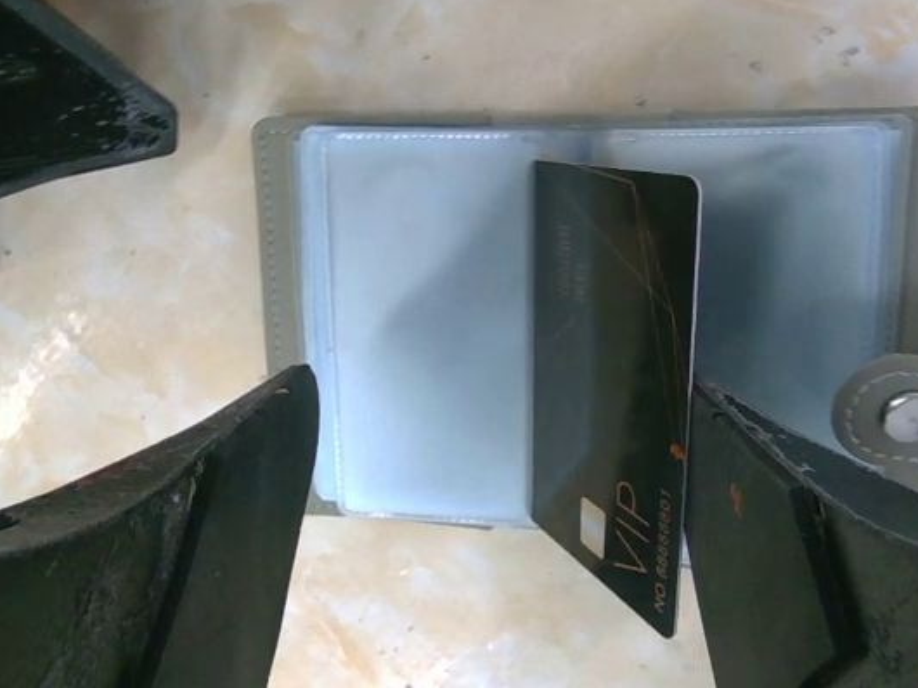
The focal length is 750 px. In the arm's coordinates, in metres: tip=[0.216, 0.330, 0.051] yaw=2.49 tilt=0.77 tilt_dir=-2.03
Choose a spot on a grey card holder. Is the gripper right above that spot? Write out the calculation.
Grey card holder: pixel (839, 342)
Spot straight below the gripper: (515, 350)
Error right in the image ≈ 0.071 m
Error up in the image ≈ 0.005 m
Image right, in the arm's axes = (cos(yaw), sin(yaw)) = (cos(2.49), sin(2.49)) = (-0.795, 0.606)
Image up, in the arm's axes = (-sin(yaw), cos(yaw)) = (-0.606, -0.795)
Move = error right × image right + error up × image up = 0.071 × (-0.795, 0.606) + 0.005 × (-0.606, -0.795) = (-0.059, 0.039) m
New position = tip + move = (0.216, 0.330) + (-0.059, 0.039) = (0.157, 0.369) m
Distance to move = √((-0.059)² + 0.039²) = 0.071 m
Lined up (within 0.02 m)? 0.071 ≥ 0.02, so no
